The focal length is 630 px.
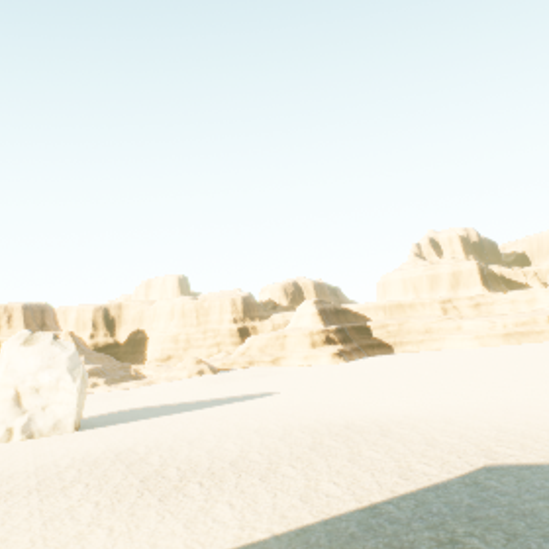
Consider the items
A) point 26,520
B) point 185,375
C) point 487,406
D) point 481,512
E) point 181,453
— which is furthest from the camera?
point 185,375

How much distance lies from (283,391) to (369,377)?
9.87 metres

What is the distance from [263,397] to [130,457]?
2367cm

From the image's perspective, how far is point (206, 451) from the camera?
30.8 meters

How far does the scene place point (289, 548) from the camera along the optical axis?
16.1 metres

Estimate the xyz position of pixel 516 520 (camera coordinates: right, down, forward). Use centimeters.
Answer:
(609, 610, 1630)

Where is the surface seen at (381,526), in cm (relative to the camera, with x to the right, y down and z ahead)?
(281, 648, 1701)

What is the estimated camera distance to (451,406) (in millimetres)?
37010

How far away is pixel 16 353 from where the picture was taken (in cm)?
4503

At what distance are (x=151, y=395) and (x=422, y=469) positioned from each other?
49.0 metres

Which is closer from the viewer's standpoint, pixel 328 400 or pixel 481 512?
pixel 481 512

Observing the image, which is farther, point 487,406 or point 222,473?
point 487,406

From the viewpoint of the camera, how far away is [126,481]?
2608cm

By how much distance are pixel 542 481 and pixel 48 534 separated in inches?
588

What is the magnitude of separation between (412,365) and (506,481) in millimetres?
53128

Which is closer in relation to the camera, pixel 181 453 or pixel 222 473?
pixel 222 473

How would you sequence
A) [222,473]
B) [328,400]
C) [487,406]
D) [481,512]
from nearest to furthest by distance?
[481,512]
[222,473]
[487,406]
[328,400]

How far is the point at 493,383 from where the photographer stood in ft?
153

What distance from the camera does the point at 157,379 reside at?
8183 cm

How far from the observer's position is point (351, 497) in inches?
793

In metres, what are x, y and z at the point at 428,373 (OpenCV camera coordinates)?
(14.61, 9.15, 60.22)

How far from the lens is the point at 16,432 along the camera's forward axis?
139 feet

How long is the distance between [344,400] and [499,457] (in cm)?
2255
